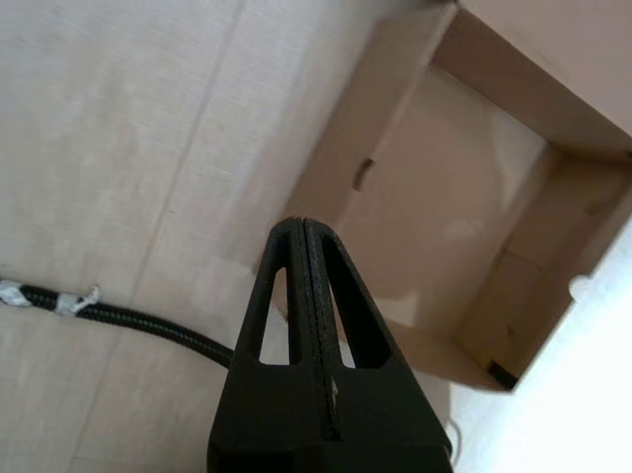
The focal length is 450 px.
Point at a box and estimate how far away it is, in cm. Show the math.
Location: (516, 115)
Opposite edges: (371, 38), (616, 235)
Apparent size = √((616 − 371)² + (235 − 38)²) = 314 px
Actual size ≈ 35.7 cm
Distance from the camera = focal length × actual size ÷ apparent size = 450 × 35.7 ÷ 314 = 51.2 cm
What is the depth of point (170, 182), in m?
0.489
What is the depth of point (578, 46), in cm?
41.7
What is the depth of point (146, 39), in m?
0.436
